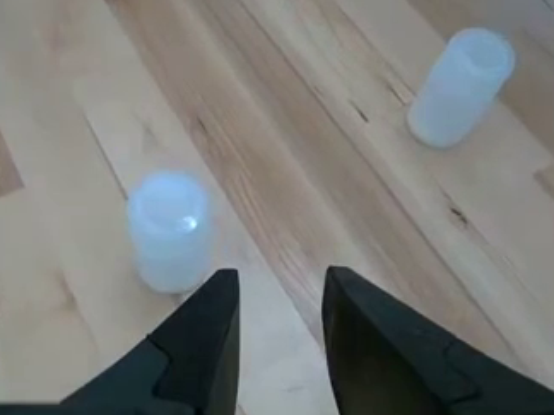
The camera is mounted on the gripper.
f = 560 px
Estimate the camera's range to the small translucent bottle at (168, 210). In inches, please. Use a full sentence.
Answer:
The camera is separated from the small translucent bottle at (168, 210) by 8.4 in.
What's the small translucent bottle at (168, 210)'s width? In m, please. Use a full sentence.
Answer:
The estimated width of the small translucent bottle at (168, 210) is 0.031 m.
